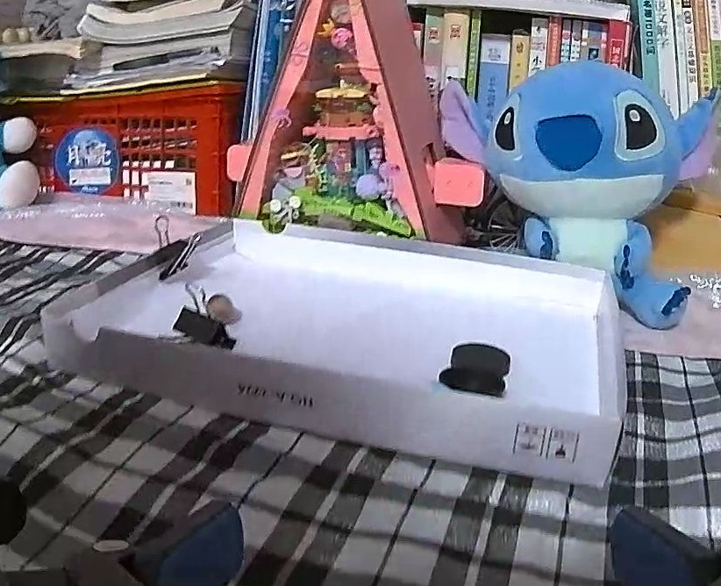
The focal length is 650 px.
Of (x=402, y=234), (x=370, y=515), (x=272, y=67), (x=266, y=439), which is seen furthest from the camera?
(x=272, y=67)

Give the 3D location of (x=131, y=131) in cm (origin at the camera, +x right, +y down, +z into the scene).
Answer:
(-24.3, -17.3, 64.9)

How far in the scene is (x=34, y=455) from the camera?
256mm

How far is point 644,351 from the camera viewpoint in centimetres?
39.5

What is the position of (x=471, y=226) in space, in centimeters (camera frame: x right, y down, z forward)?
(9.5, -5.8, 56.0)

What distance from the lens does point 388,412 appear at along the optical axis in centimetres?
27.2

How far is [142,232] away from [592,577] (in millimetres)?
489

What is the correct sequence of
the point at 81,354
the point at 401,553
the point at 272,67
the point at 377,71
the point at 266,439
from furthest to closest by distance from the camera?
1. the point at 272,67
2. the point at 377,71
3. the point at 81,354
4. the point at 266,439
5. the point at 401,553

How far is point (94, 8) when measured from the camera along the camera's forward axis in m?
0.61

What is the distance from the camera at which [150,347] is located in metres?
0.30

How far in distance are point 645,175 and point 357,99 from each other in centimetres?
22.1

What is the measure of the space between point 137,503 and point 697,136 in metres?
0.45

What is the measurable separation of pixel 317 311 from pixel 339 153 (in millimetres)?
151

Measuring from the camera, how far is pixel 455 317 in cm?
41.4

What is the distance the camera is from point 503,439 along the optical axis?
0.26 m

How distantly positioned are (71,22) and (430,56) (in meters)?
0.41

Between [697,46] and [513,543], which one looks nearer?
[513,543]

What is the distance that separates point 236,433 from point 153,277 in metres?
0.18

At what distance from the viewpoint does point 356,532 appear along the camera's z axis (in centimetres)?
22.6

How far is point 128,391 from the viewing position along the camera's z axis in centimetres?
31.8

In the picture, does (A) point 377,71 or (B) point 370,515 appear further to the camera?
(A) point 377,71

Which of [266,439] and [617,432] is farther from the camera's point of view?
[266,439]

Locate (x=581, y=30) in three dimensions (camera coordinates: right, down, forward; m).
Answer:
(0.189, -0.238, 0.527)
